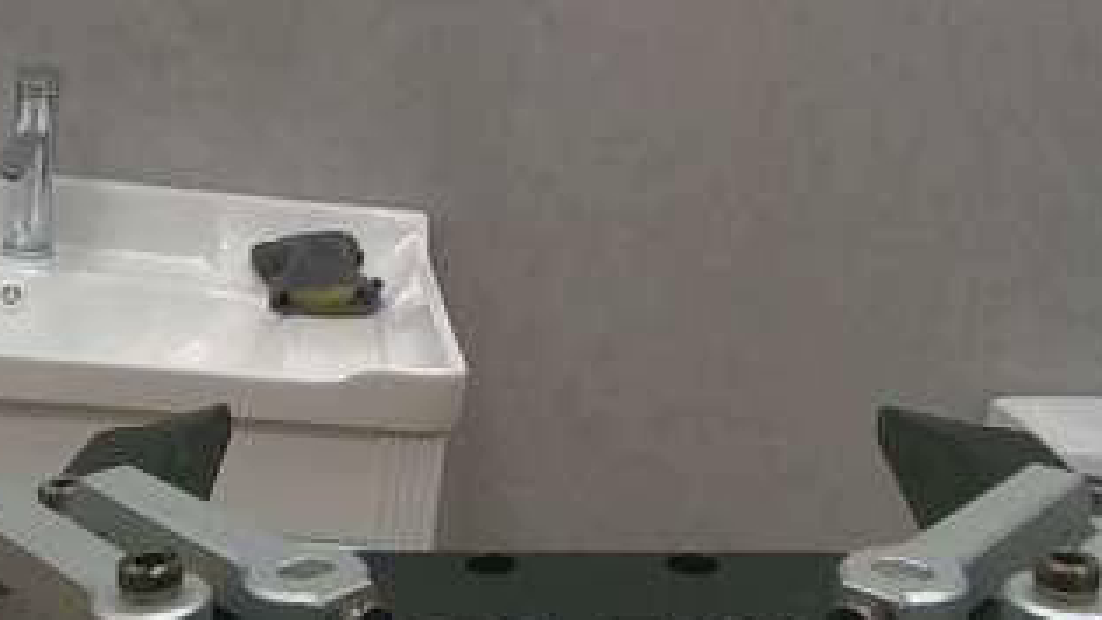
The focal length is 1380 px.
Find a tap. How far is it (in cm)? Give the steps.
Position in the image: (29, 159)
Edges: (24, 257), (32, 68)
Apparent size = √((32 - 24)² + (257 - 68)²) = 189 px
Real size ≈ 18.2 cm
Distance = focal length · real size / apparent size = 1380 · 18.2 / 189 = 132.9 cm
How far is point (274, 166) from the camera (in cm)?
137.4
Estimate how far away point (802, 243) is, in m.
1.440
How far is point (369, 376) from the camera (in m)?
0.953
